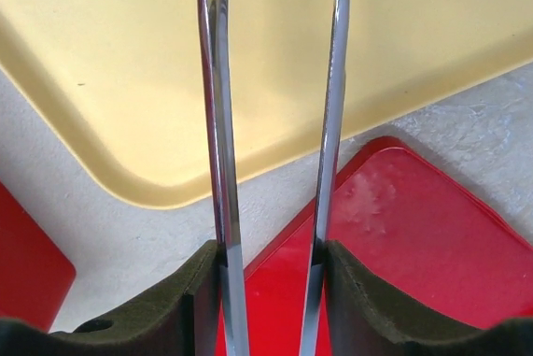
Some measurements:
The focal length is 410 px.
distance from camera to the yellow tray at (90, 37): 7 inches
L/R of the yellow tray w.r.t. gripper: left
